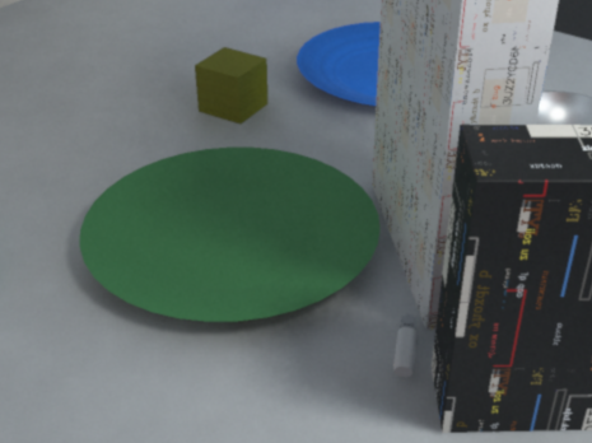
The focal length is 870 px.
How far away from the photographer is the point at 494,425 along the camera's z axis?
565 millimetres

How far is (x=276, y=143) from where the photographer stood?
2.886 ft

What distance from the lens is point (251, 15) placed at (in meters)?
1.144

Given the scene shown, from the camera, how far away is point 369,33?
1.067 meters

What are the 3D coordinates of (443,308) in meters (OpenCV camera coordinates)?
(0.097, 0.057, 0.563)

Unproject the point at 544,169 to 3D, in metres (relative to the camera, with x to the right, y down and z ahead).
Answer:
(0.134, -0.028, 0.462)

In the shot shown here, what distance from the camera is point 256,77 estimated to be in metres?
0.910

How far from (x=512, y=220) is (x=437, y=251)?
14.2 centimetres

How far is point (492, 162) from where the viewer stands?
1.536 ft

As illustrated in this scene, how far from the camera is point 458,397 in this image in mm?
549

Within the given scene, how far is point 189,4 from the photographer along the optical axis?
1.174 metres

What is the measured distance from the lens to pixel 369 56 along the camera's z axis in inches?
40.79

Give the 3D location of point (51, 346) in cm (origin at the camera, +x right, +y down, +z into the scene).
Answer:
(-17.7, 9.1, 64.4)
